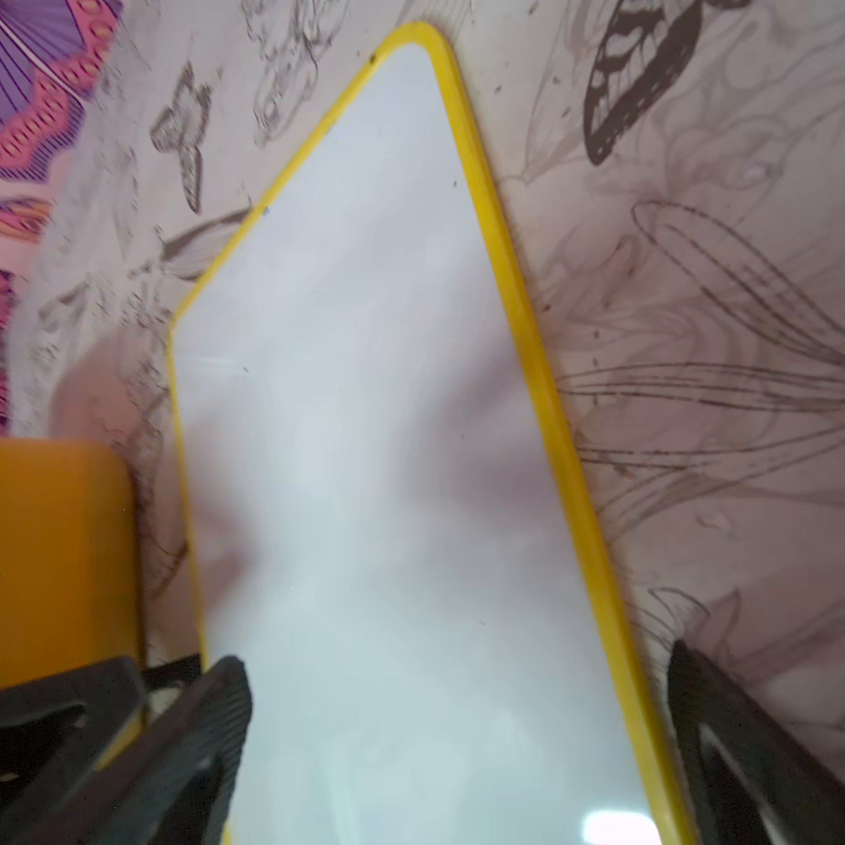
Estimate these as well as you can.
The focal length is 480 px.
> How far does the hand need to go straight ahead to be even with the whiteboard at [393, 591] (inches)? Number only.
1.9
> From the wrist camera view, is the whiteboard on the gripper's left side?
yes
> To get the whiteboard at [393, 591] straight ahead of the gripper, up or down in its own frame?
down
